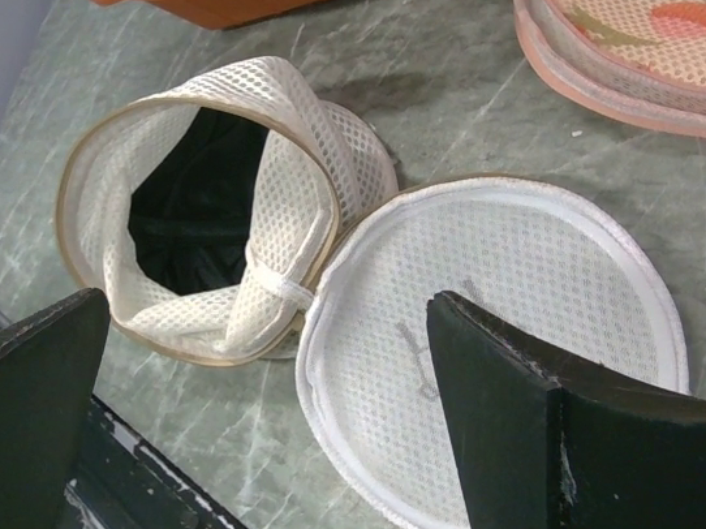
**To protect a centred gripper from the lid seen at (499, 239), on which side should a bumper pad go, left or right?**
Right.

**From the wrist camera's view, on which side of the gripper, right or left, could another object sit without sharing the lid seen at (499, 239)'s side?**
Left.

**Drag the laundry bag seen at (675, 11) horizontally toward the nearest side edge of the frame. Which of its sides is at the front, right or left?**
Right.

